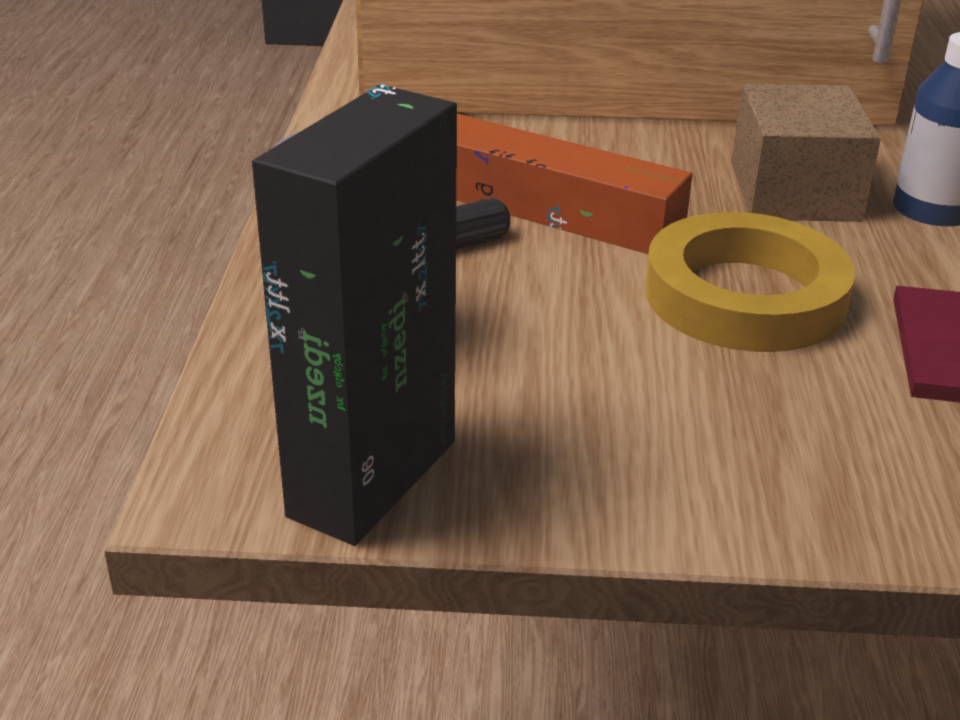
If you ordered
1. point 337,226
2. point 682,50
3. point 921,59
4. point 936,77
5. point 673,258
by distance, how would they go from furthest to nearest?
point 921,59, point 682,50, point 936,77, point 673,258, point 337,226

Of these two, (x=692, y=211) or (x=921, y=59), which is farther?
(x=921, y=59)

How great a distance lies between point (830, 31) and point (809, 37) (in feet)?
0.048

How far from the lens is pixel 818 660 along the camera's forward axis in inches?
54.60

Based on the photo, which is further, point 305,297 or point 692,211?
point 692,211

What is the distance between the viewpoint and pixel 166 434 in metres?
0.610

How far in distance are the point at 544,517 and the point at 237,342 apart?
21.0 centimetres

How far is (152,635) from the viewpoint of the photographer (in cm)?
140.0

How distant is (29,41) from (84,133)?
55.3cm

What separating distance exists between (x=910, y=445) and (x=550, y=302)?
211 millimetres

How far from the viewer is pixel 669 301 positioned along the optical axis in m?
0.692

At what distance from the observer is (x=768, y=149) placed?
2.538 ft

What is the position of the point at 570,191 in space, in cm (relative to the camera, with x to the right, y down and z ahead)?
(5.5, -10.3, 76.8)

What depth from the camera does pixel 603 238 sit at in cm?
77.3

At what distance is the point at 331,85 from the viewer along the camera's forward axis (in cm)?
97.1

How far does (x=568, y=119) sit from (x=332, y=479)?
47.2 cm

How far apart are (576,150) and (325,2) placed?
2.183m

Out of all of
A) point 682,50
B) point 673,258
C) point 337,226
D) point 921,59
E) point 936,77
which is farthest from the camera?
point 921,59

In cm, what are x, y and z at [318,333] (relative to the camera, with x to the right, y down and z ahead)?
(-6.3, -1.0, 49.1)

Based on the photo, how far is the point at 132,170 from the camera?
2.349m

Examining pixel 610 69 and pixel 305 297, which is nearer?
pixel 305 297

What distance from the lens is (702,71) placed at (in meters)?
0.902

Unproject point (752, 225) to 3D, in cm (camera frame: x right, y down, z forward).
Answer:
(16.1, -7.9, 74.5)
